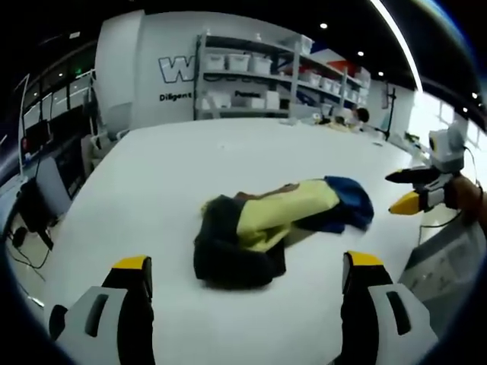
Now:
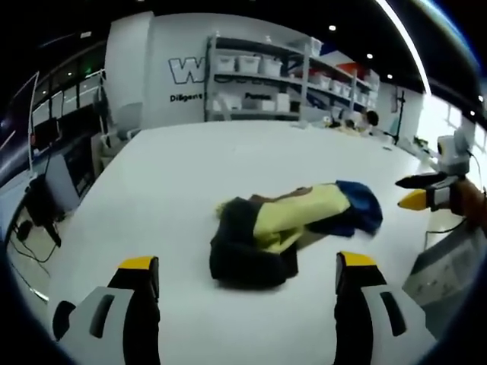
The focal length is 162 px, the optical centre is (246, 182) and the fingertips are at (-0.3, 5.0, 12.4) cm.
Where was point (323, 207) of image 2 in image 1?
[311, 204]
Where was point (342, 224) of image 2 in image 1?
[332, 220]
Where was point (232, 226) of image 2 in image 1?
[215, 225]
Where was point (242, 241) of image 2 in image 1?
[225, 240]
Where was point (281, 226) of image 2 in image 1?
[266, 223]
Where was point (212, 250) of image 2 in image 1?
[196, 249]
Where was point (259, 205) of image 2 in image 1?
[242, 203]
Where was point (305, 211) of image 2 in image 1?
[292, 208]
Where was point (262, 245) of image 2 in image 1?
[246, 244]
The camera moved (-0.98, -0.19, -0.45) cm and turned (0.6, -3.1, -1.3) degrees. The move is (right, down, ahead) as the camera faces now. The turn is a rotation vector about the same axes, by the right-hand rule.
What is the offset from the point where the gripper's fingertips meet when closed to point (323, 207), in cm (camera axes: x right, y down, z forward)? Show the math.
In image 1: (311, 204)
Lens distortion: small
With the camera's turn undone = (311, 204) rotated by (-0.6, 3.1, 1.3) degrees = (321, 208)
Disparity in x = 321 - 323 = -2 px, too small to triangulate
Estimated depth: about 22.4 cm
Right of the camera: about 11.6 cm
Down from the camera: about 3.9 cm
From the fingertips = (right, down, depth) - fingertips = (11.6, 3.9, 22.4) - (-0.3, 5.0, 12.4) = (11.9, -1.1, 10.0) cm
Would closing now pinch that exact spot? no
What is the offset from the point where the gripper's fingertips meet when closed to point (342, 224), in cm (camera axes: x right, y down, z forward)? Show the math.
In image 1: (332, 220)
Lens distortion: too large to triangulate
Estimated depth: about 25.1 cm
Right of the camera: about 17.6 cm
Down from the camera: about 7.8 cm
From the fingertips = (right, down, depth) - fingertips = (17.6, 7.8, 25.1) - (-0.3, 5.0, 12.4) = (17.9, 2.8, 12.7) cm
Would closing now pinch that exact spot? no
